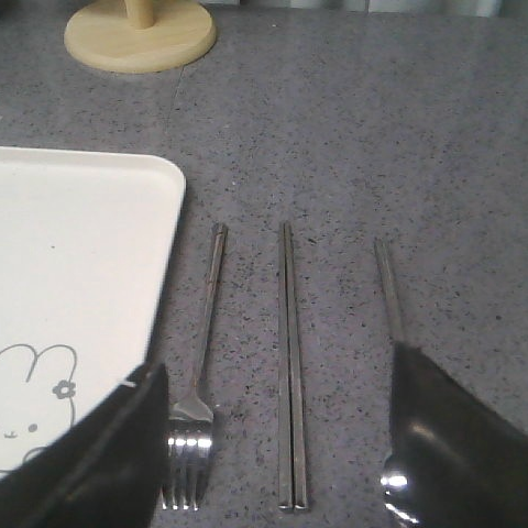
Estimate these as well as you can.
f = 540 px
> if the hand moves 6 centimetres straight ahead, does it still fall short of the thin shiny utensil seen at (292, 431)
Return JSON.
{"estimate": true}
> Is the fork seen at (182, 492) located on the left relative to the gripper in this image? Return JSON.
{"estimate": true}
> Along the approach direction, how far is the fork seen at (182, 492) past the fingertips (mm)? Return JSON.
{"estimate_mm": 104}
